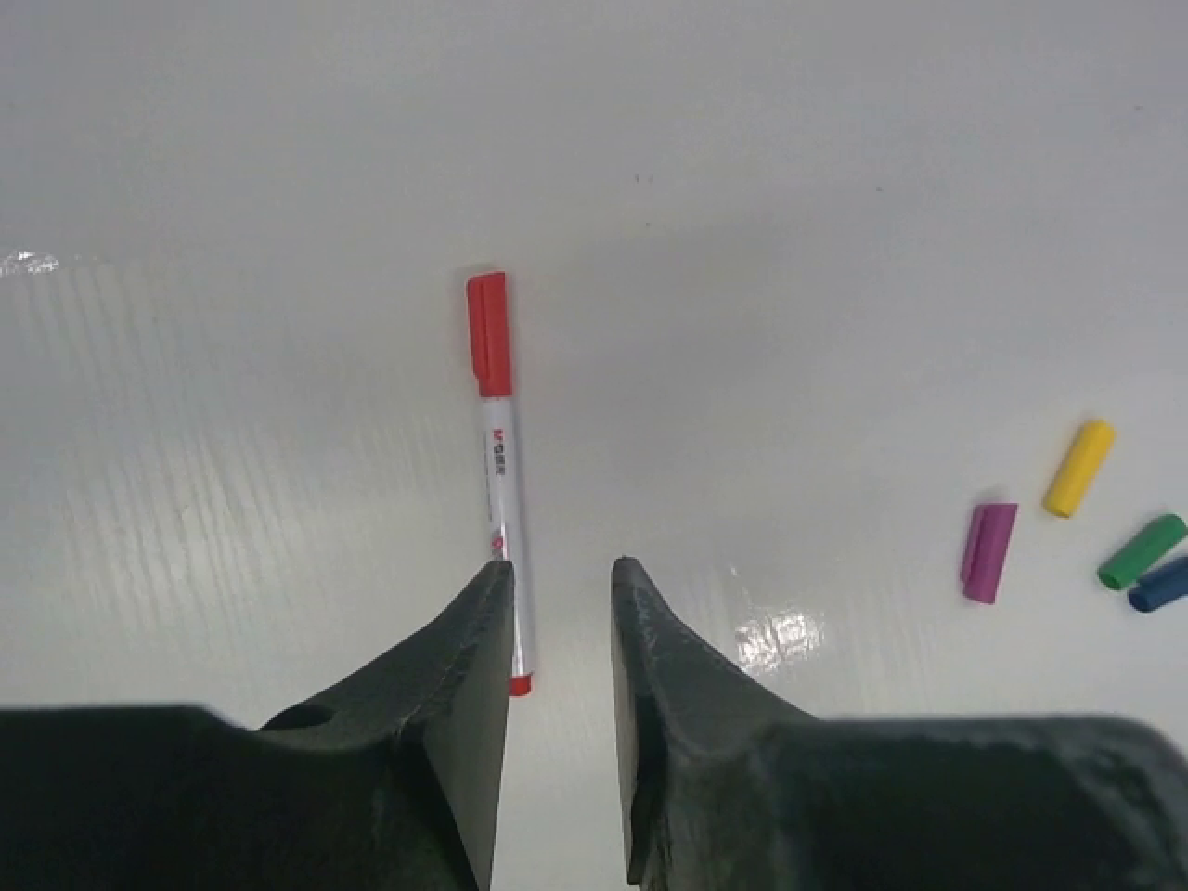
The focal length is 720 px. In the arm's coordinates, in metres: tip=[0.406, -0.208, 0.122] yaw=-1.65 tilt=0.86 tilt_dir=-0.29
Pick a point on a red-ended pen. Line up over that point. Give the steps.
Red-ended pen: pixel (485, 288)
Going straight down, the gripper lands at: (508, 525)
Error right in the picture ~ -0.009 m
Error up in the picture ~ 0.078 m
Picture right, in the arm's axes = (cos(yaw), sin(yaw)) = (cos(-1.65), sin(-1.65)) = (-0.079, -0.997)
Picture up, in the arm's axes = (-sin(yaw), cos(yaw)) = (0.997, -0.079)
Move = error right * picture right + error up * picture up = -0.009 * (-0.079, -0.997) + 0.078 * (0.997, -0.079) = (0.078, 0.003) m
Goal = tip + move = (0.406, -0.208) + (0.078, 0.003) = (0.484, -0.205) m
Distance to move = sqrt(0.078**2 + 0.003**2) = 0.078 m
Already lined up (within 0.02 m)? 0.078 >= 0.02, so no
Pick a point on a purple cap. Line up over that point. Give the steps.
Purple cap: pixel (992, 524)
Going straight down, the gripper lands at: (508, 525)
Error right in the picture ~ 0.192 m
Error up in the picture ~ -0.004 m
Picture right, in the arm's axes = (cos(yaw), sin(yaw)) = (cos(-1.65), sin(-1.65)) = (-0.079, -0.997)
Picture up, in the arm's axes = (-sin(yaw), cos(yaw)) = (0.997, -0.079)
Move = error right * picture right + error up * picture up = 0.192 * (-0.079, -0.997) + (-0.004) * (0.997, -0.079) = (-0.019, -0.191) m
Goal = tip + move = (0.406, -0.208) + (-0.019, -0.191) = (0.387, -0.399) m
Distance to move = sqrt((-0.019)**2 + (-0.191)**2) = 0.192 m
Already lined up (within 0.02 m)? 0.192 >= 0.02, so no
